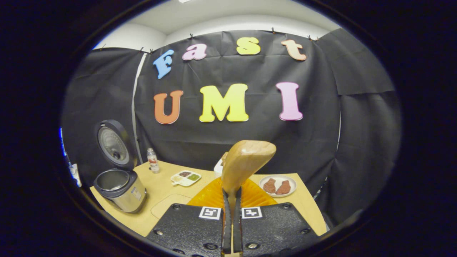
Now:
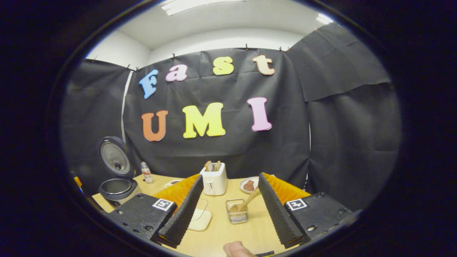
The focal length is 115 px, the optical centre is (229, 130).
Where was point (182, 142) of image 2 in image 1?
[197, 126]
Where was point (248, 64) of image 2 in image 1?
[276, 46]
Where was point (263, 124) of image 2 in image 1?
[293, 113]
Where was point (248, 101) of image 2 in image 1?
[277, 85]
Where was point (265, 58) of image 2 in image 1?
[294, 43]
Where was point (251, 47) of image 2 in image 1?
[278, 31]
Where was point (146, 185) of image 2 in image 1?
[151, 175]
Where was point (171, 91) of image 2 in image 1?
[188, 70]
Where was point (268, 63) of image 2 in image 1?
[299, 49]
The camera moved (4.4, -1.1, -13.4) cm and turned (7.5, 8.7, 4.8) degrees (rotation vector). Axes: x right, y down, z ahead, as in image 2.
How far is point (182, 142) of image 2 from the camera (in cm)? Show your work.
Same point in image 1: (197, 126)
Lens distortion: small
With the camera's turn undone = (197, 126) rotated by (-7.5, -8.7, -4.8) degrees = (177, 145)
Shift in x = 177 − 182 = -5 px, too small to triangulate
Depth by eye ≈ 92.7 cm
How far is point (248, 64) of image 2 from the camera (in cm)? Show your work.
Same point in image 1: (276, 46)
Lens distortion: too large to triangulate
Depth by eye ≈ 97.7 cm
